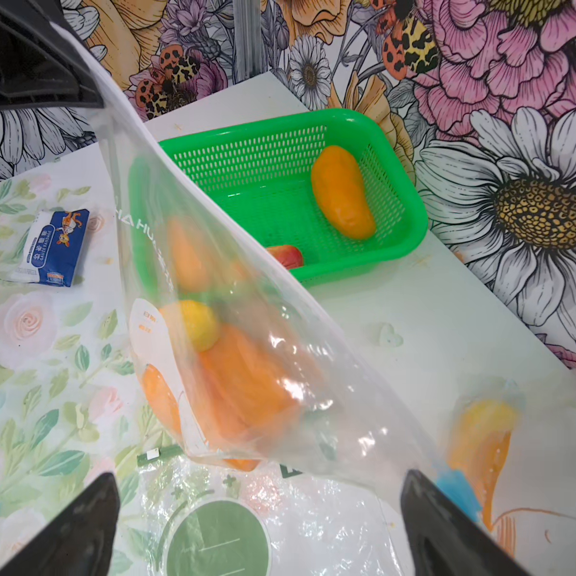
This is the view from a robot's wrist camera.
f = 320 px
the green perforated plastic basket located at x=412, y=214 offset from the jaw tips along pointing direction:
0.356 meters
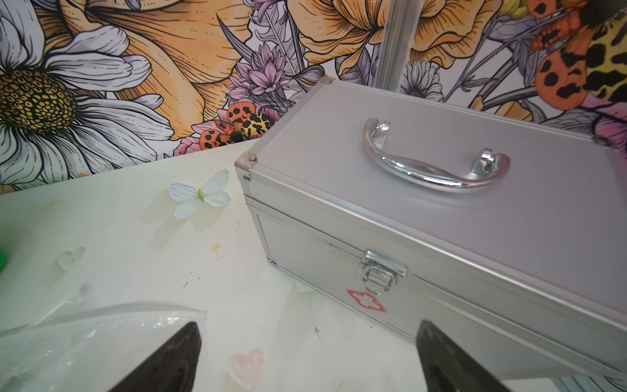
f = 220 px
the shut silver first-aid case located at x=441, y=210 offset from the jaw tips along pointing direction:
0.056 meters
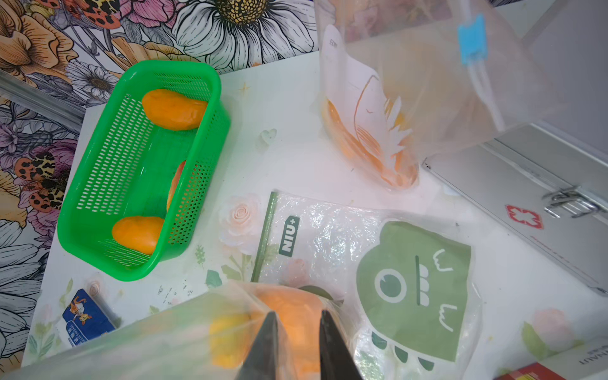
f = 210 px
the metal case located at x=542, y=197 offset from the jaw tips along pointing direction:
0.133 meters
